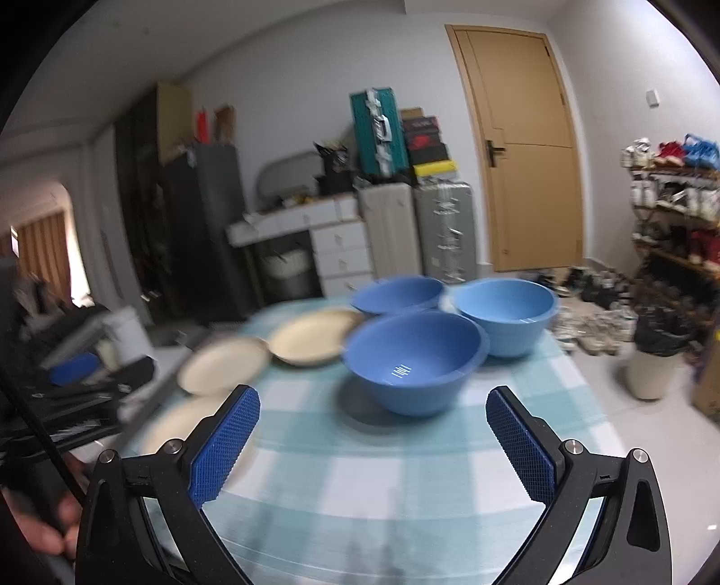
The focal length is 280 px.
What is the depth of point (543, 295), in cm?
38.3
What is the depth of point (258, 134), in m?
1.76
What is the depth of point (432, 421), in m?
0.29
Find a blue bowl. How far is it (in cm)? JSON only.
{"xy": [413, 360], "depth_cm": 36.7}
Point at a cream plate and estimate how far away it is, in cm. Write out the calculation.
Position in the image: (313, 338)
Edges: (270, 351), (357, 325)
Size in pixels = √((357 − 270)² + (351 − 325)²) = 91 px
Real size ≈ 17.8 cm
Depth = focal length × real size / size in pixels = 280 × 17.8 / 91 = 54.8 cm
